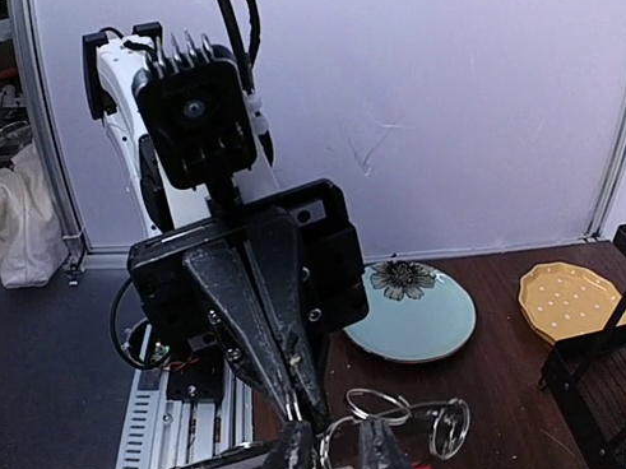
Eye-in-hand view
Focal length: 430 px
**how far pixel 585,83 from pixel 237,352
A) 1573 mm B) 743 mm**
B

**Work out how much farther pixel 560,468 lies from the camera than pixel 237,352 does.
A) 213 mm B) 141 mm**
A

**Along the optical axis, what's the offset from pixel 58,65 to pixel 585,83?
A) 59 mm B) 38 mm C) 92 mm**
C

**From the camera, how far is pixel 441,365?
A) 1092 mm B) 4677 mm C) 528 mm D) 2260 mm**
C

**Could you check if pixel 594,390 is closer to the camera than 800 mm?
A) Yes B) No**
A

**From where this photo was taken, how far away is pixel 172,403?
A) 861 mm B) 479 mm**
B

